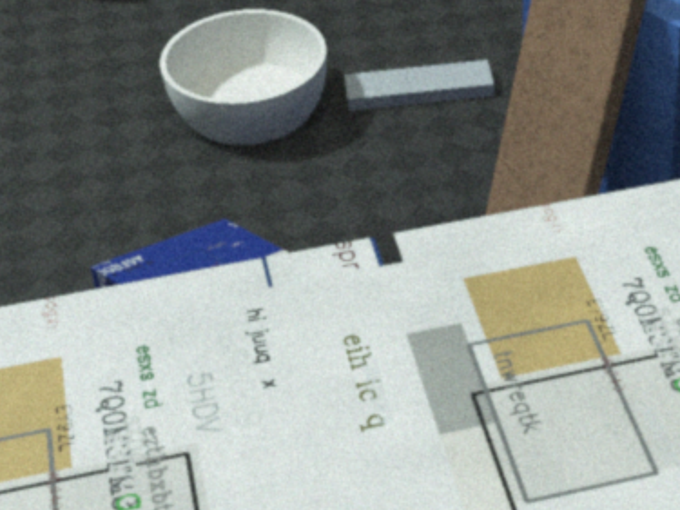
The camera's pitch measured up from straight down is 49°.
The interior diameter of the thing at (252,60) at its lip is 7 centimeters.
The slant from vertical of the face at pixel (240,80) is 90°.
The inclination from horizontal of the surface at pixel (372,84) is 0°.
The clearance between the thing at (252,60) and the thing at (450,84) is 1 centimeter.
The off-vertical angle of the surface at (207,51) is 15°.
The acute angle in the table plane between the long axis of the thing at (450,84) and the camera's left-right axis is 5°.
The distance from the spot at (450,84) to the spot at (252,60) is 10 centimeters.
